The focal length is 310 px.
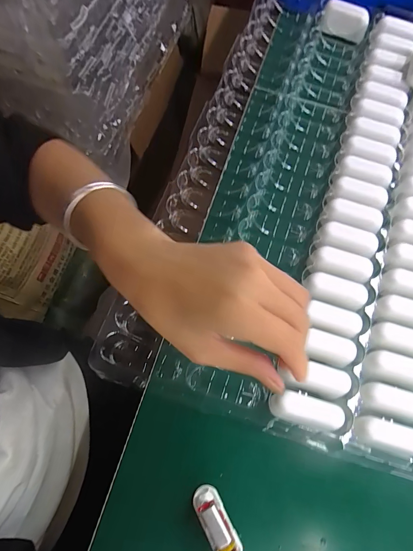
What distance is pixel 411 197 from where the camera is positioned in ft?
1.125

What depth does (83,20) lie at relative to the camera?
66.9 centimetres

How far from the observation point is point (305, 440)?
243mm

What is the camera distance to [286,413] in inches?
9.17

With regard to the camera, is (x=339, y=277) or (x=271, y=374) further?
(x=339, y=277)

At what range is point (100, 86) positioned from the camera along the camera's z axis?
0.787m

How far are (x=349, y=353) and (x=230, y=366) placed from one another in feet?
0.439

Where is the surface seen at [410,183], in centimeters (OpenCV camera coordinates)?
(23.2, -9.5, 35.3)

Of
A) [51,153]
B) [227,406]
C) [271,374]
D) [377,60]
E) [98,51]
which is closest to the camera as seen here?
[271,374]

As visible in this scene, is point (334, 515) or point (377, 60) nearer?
point (334, 515)

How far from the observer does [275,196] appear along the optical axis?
1.236 ft

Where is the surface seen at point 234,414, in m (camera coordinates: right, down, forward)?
(0.027, 0.131, 0.259)

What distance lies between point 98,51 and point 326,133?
0.539m

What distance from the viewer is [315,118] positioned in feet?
1.424

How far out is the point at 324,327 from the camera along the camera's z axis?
0.274 metres

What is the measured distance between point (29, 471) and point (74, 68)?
2.195 ft

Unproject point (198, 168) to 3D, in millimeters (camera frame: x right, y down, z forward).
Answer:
(-3, -111, 390)

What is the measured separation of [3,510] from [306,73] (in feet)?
1.968

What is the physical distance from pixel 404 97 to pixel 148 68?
0.683m

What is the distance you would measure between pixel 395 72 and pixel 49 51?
22.12 inches

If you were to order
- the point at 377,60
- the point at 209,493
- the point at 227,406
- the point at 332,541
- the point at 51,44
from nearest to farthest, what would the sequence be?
the point at 209,493
the point at 227,406
the point at 332,541
the point at 377,60
the point at 51,44

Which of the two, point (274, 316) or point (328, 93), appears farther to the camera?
point (328, 93)

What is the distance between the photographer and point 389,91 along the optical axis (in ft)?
1.365
